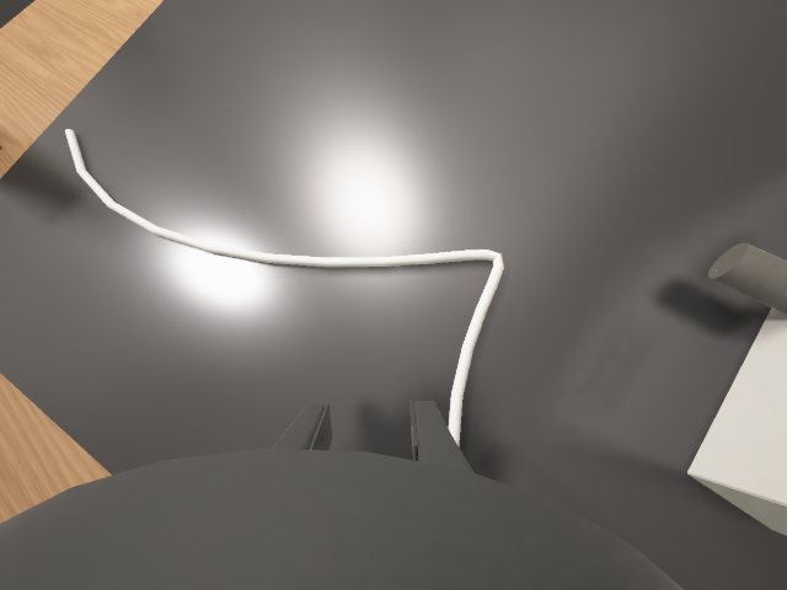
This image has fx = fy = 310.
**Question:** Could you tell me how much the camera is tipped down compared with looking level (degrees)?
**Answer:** Approx. 70°.

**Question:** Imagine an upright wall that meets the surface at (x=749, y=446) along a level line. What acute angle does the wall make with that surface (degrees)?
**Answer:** Approx. 0°.

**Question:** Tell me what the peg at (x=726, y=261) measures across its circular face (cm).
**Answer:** Approx. 1.4 cm.

